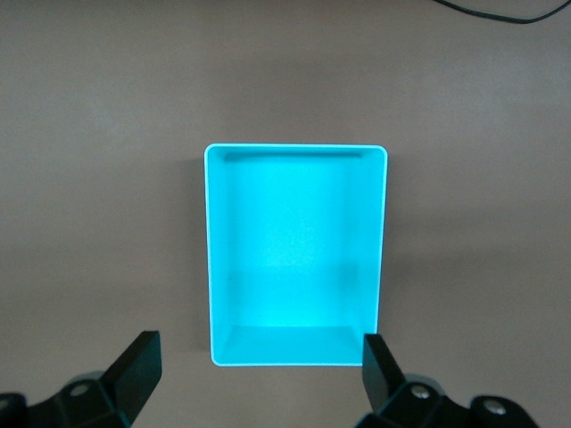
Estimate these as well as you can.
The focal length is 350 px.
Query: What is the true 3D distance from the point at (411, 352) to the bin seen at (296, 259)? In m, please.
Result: Approx. 0.265 m
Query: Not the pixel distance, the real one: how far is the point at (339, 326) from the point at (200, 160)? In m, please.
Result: Approx. 0.359 m
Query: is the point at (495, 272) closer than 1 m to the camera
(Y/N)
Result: Y
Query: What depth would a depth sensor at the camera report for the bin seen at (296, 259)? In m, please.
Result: Approx. 0.568 m
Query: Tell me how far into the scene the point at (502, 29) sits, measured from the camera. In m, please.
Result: Approx. 0.522 m
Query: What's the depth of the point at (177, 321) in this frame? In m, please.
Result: Approx. 0.588 m
